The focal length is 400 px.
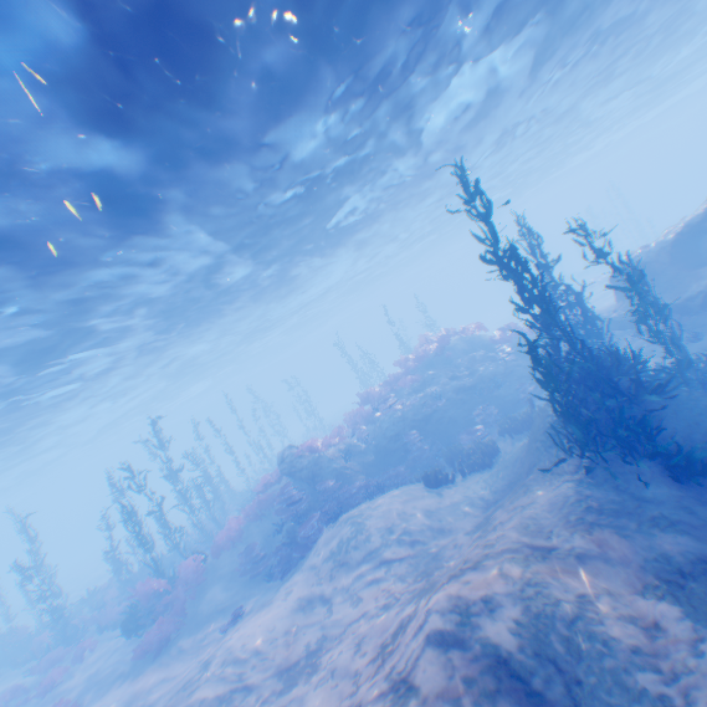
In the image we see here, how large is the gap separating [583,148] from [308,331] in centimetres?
4553

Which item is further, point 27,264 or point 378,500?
point 378,500

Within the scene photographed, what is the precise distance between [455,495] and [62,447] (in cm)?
4801

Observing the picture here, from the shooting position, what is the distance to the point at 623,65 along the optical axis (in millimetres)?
22936

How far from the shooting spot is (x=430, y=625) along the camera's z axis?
519 cm

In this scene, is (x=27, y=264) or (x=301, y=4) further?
(x=27, y=264)

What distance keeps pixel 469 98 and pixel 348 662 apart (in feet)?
61.9

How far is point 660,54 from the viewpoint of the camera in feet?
81.7

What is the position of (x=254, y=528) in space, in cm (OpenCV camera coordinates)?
(-447, 782, 1803)

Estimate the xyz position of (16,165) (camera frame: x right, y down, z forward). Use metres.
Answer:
(-6.78, -3.79, 7.70)

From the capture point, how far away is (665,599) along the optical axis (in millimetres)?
5025

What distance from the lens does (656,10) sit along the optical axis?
17.9 metres

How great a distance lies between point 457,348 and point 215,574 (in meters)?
16.3

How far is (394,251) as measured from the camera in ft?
132

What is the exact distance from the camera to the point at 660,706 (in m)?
3.95

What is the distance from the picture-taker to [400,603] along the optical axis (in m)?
8.38

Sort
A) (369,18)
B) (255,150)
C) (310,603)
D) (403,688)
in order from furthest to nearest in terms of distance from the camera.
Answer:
(255,150)
(310,603)
(369,18)
(403,688)

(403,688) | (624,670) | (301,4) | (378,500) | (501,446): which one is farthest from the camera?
(501,446)

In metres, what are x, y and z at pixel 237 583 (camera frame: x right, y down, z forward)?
(-4.60, 9.09, 16.04)

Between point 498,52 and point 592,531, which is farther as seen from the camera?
point 498,52

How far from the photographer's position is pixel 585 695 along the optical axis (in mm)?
4215

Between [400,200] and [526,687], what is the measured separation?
946 inches

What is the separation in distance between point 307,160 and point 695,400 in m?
13.0
